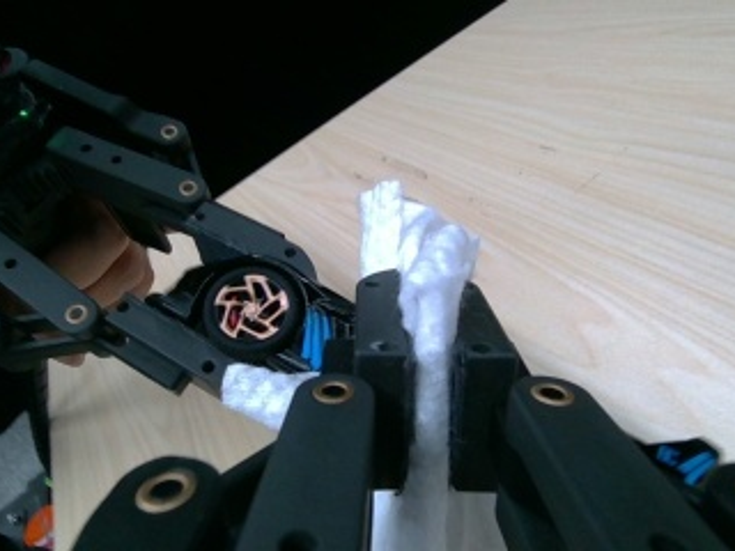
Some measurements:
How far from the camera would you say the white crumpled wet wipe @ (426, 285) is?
3.5 in
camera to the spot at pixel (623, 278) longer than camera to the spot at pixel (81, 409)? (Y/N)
N
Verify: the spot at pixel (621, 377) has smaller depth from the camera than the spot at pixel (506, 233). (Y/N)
Y
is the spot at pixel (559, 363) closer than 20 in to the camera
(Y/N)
Y
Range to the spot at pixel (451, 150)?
13.8 in
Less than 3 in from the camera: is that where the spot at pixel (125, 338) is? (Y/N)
N
